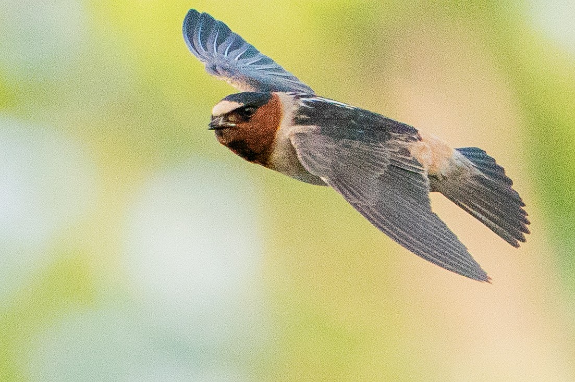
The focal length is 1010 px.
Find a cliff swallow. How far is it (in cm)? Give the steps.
Position in the image: (352, 152)
Opposite edges: (185, 40), (516, 245)
Size in pixels = √((516 - 185)² + (245 - 40)²) = 389 px
Physical size ≈ 15.0 cm
Depth = focal length · physical size / size in pixels = 1010 · 15.0 / 389 = 38.9 cm
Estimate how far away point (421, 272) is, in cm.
52.1
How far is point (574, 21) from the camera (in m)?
0.53
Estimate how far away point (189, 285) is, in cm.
55.0
